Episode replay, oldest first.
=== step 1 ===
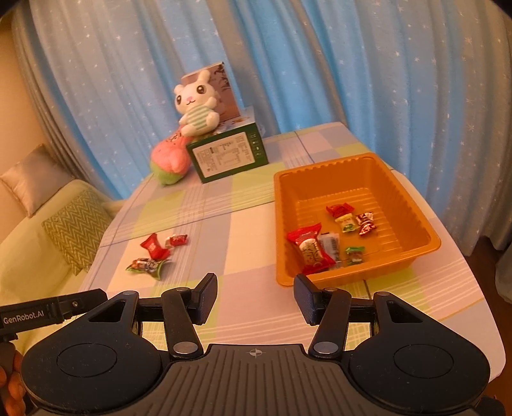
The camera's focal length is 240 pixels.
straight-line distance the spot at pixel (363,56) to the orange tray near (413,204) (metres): 0.680
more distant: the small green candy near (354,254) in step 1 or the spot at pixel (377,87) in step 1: spot at pixel (377,87) in step 1
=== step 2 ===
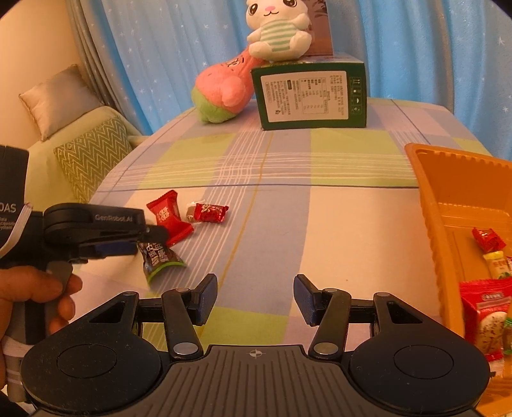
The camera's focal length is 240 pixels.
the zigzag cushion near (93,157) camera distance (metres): 0.946
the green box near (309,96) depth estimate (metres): 0.378
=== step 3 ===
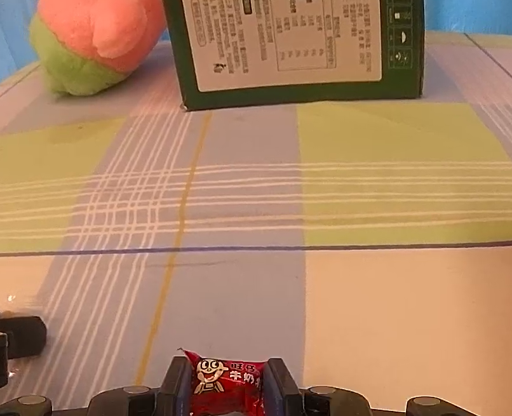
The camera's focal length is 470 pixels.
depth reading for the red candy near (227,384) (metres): 0.128
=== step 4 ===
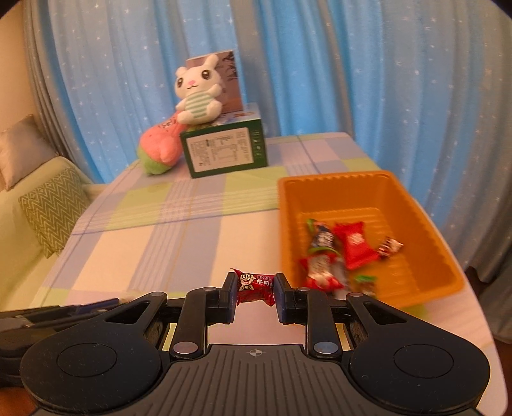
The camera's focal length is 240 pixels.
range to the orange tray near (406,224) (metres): 0.316
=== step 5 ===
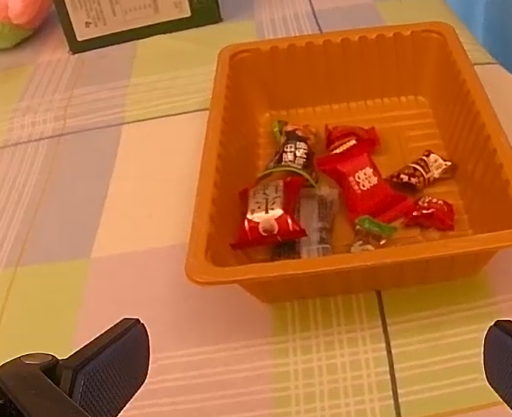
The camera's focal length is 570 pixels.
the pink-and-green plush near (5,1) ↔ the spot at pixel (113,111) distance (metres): 0.274
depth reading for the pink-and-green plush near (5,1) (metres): 0.700
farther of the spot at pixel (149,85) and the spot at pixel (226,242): spot at pixel (149,85)
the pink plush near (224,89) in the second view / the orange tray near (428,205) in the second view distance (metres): 0.436
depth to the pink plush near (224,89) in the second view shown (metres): 0.443
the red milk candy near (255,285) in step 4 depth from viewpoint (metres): 0.130
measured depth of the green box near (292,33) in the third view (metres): 0.357
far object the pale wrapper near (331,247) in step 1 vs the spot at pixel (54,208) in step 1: spot at pixel (54,208) in step 1
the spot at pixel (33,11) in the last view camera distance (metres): 0.700
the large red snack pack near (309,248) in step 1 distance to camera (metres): 0.313
